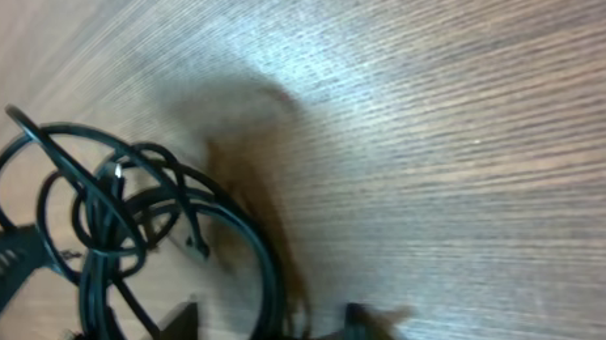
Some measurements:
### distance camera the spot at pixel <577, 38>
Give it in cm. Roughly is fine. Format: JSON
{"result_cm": 14}

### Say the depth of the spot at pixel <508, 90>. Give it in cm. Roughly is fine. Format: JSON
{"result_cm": 15}

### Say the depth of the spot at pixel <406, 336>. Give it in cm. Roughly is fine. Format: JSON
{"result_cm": 21}

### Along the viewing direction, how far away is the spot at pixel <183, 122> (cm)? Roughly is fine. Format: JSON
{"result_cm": 26}

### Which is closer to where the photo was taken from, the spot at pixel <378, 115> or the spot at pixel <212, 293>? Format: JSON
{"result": "spot at pixel <378, 115>"}

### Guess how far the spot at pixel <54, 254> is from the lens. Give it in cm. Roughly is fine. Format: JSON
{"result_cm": 24}

